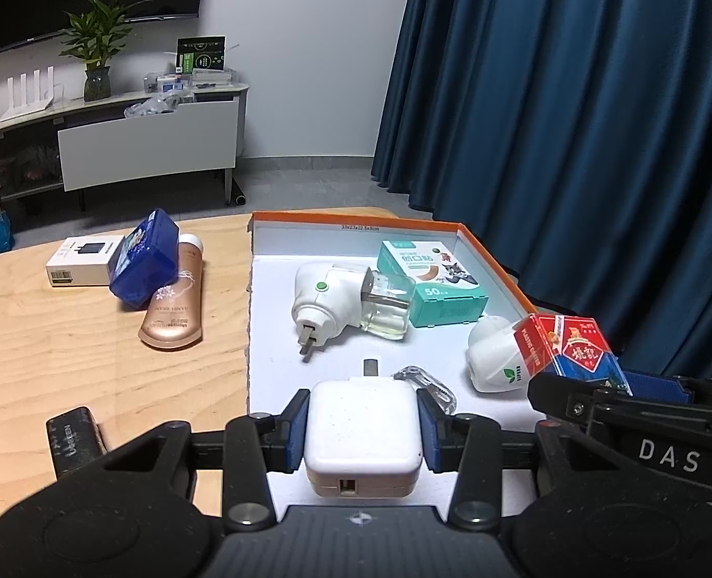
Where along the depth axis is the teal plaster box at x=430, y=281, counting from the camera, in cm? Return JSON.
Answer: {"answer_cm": 33.1}
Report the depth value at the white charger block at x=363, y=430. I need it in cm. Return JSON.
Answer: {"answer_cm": 11.8}
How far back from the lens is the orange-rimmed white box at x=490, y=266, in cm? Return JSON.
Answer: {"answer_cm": 35.3}
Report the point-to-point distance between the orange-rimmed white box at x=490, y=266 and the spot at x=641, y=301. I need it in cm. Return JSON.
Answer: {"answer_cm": 77.9}
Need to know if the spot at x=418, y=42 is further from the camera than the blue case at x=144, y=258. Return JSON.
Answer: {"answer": true}
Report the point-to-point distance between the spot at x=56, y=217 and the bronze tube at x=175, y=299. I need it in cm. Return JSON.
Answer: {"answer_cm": 136.5}
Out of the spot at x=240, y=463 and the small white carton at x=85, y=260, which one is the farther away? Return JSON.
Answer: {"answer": "small white carton at x=85, y=260"}
